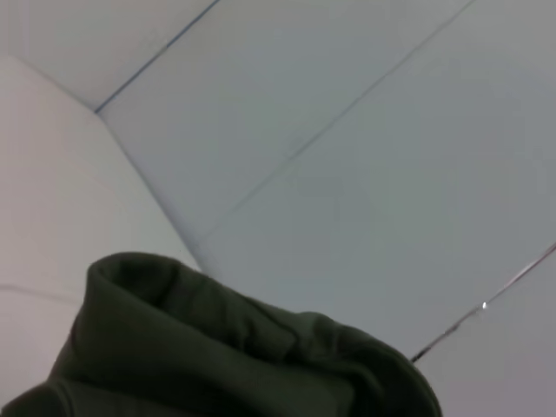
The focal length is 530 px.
Relative to the spot at (372,124), how far back does the spot at (122,88) sit (inches)? Use a full sentence.
Answer:
The front-to-back separation from the spot at (372,124) back to the spot at (122,88) is 9.0 inches.
Is the spot at (271,77) more distant from the camera than 80 inches? Reply YES or NO.
Answer:
NO
Is the spot at (229,252) less than 20 inches out from the lens? Reply YES or NO.
Answer:
NO
What's the depth to the spot at (430,87) (inches)? Use a full sentence.
Answer:
In this image, the depth of the spot at (430,87) is roughly 33.5 inches.
